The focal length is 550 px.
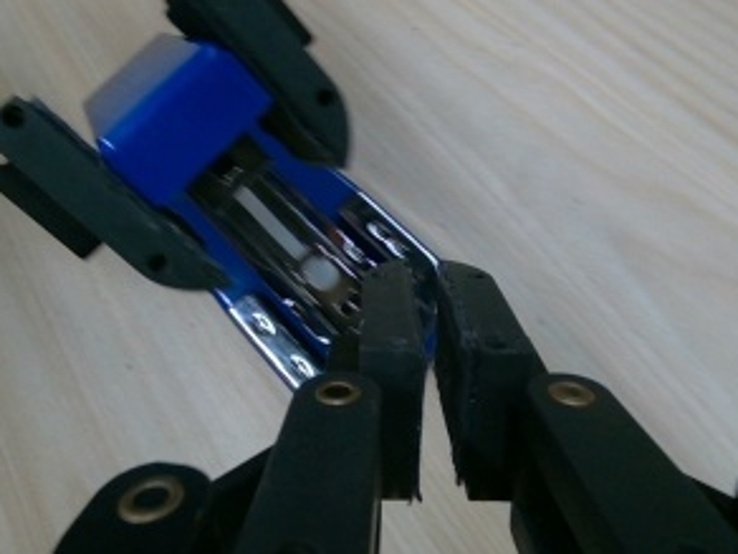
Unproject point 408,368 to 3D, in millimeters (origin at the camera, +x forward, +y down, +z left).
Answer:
(72, 12, -5)

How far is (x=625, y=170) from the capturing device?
0.567ft

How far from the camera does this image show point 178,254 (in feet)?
0.283

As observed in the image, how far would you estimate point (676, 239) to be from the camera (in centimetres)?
16.3

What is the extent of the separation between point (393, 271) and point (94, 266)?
13.8 centimetres

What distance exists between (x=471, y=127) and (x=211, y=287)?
126 millimetres

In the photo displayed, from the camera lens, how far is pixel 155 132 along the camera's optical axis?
82 millimetres

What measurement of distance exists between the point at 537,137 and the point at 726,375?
0.091 meters

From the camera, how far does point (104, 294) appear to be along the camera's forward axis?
0.612 feet

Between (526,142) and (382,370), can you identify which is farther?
(526,142)

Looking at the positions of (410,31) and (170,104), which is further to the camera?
(410,31)

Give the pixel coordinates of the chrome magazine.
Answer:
[302, 266]

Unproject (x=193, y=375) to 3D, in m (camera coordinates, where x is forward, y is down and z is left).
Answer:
(0.172, 0.031, 0.055)

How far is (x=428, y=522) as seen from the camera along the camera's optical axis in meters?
0.147

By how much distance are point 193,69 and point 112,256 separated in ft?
0.422

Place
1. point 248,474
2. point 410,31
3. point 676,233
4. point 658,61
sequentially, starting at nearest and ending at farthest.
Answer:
point 248,474 → point 676,233 → point 658,61 → point 410,31

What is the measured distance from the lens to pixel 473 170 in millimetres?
181

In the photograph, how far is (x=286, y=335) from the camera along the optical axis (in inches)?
6.15
